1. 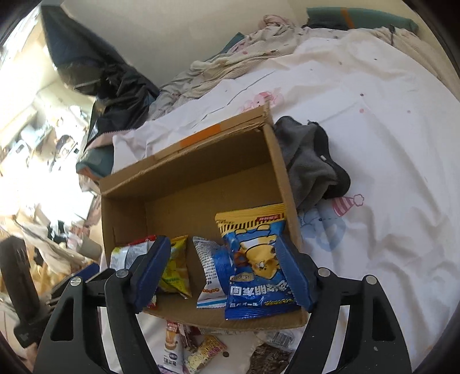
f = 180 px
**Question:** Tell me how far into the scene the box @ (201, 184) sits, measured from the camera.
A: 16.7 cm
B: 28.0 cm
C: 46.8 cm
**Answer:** B: 28.0 cm

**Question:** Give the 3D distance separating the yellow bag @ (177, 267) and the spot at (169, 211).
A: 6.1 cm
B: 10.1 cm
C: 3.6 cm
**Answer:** B: 10.1 cm

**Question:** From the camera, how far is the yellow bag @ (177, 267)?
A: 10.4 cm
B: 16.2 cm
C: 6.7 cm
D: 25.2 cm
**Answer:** D: 25.2 cm

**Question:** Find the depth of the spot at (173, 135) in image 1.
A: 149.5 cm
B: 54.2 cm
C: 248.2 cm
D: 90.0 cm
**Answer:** B: 54.2 cm

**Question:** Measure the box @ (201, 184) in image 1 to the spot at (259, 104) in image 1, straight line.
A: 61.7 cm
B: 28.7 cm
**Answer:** B: 28.7 cm

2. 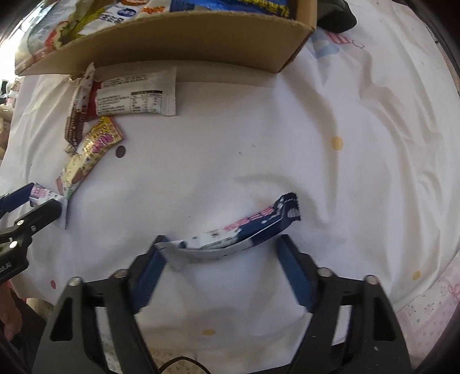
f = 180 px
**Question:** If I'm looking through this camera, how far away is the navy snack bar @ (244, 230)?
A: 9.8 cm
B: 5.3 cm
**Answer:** A: 9.8 cm

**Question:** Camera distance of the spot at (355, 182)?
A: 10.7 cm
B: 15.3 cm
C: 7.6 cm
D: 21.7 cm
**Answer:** A: 10.7 cm

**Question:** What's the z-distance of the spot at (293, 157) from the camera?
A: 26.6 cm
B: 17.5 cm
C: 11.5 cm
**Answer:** C: 11.5 cm

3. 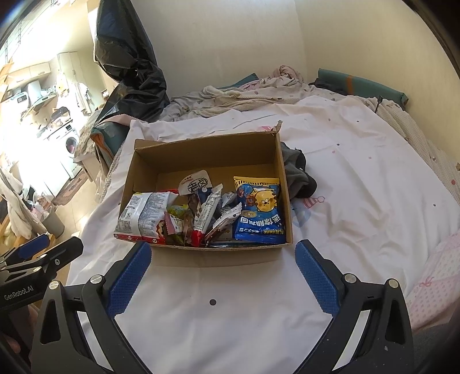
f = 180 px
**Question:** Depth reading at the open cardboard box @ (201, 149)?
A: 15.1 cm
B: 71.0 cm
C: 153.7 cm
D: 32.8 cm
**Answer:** D: 32.8 cm

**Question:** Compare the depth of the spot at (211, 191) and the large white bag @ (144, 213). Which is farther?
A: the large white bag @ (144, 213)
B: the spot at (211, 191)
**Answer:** B: the spot at (211, 191)

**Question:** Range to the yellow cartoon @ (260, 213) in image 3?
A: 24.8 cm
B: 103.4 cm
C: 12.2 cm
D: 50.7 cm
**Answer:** A: 24.8 cm

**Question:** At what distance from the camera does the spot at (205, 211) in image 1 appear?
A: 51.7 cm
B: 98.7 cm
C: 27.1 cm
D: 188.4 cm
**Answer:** C: 27.1 cm

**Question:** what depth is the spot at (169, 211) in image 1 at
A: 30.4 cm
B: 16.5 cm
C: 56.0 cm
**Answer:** A: 30.4 cm

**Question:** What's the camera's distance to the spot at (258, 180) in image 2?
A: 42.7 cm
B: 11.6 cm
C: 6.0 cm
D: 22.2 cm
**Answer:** B: 11.6 cm

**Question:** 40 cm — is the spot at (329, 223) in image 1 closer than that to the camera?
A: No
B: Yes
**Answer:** B: Yes

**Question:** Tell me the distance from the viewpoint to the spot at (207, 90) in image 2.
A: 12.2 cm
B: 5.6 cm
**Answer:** A: 12.2 cm

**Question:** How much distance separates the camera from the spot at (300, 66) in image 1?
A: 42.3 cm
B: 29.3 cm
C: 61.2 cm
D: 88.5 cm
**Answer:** A: 42.3 cm

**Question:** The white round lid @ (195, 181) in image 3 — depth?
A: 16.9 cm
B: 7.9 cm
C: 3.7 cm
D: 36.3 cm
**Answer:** D: 36.3 cm

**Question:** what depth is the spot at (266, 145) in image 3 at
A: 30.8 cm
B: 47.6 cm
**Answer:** A: 30.8 cm

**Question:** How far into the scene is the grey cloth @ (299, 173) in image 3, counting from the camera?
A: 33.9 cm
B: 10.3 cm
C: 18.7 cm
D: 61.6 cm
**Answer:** A: 33.9 cm

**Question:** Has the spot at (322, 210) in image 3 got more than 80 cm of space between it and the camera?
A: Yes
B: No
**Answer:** B: No

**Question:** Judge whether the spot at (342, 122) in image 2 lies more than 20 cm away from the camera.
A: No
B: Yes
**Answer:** A: No

